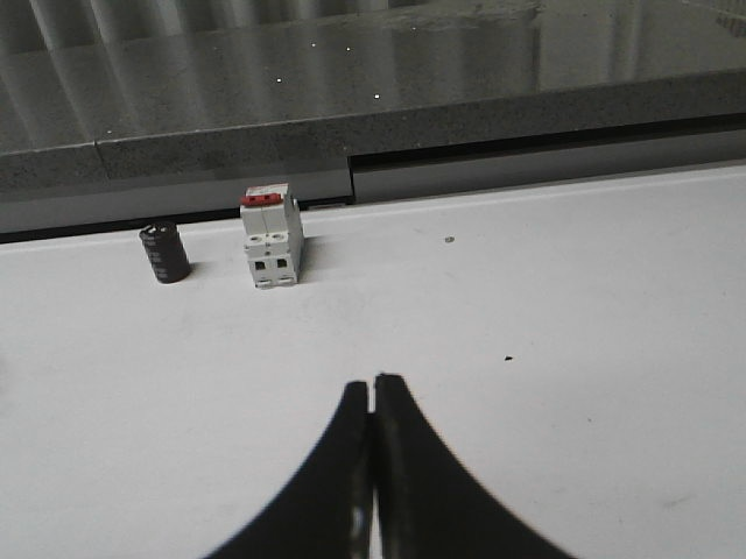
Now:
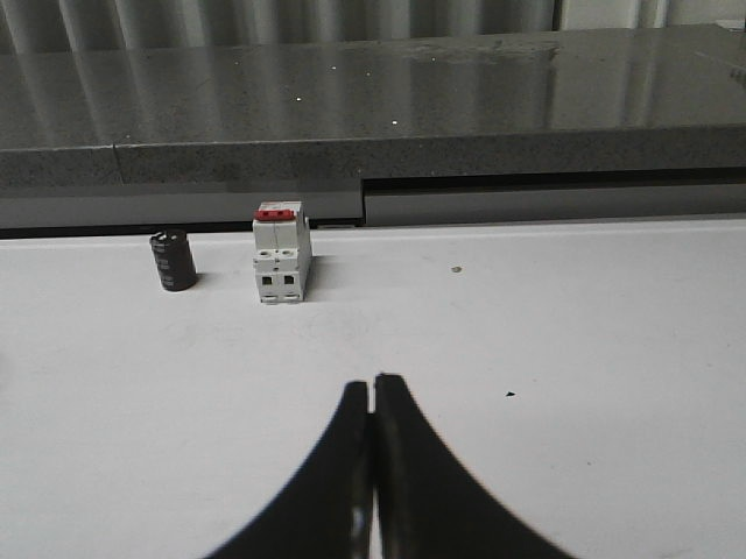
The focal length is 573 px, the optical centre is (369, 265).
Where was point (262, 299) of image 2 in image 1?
[257, 284]
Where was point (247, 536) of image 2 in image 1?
on the gripper
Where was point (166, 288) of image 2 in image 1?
[160, 280]
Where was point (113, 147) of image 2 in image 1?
[95, 143]
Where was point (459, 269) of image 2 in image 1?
[452, 239]
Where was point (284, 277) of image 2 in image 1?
[277, 261]
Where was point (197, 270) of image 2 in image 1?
[190, 261]
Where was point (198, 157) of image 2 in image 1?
[181, 147]
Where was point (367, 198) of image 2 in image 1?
[356, 175]
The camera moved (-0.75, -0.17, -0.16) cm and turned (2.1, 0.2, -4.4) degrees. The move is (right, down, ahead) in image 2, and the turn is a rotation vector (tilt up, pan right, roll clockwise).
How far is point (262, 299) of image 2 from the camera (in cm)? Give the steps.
Same point in image 1: (257, 284)
Lens distortion: small
Without the rotation = (257, 284) rotated by (-2.1, -0.2, 4.4) degrees = (253, 296)
Disparity in x = 253 - 262 = -9 px, too small to triangulate
Depth by eye ~ 46.9 cm
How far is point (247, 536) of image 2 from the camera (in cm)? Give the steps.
Same point in image 1: it moves with the camera, so can't triangulate
Depth by eye ~ 6.5 cm
